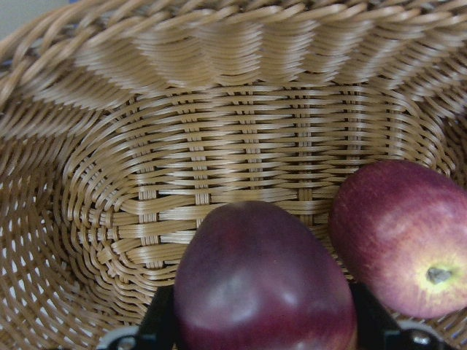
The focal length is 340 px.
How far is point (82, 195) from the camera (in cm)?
20.1
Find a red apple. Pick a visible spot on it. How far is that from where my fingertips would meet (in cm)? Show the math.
Where the fingertips would meet: pixel (259, 297), depth ≈ 16.0 cm
Red apple: pixel (398, 218), depth ≈ 16.2 cm
Forward = object depth − fingertip depth = 16.2 − 16.0 = 0.2 cm
Right of the fingertips ≈ 6.6 cm
Down from the fingertips ≈ -3.7 cm
Total distance = √(forward² + right² + down²) = √(0.2² + 6.6² + (-3.7)²) = 7.6 cm
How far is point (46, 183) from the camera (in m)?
0.20
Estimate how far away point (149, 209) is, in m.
0.20
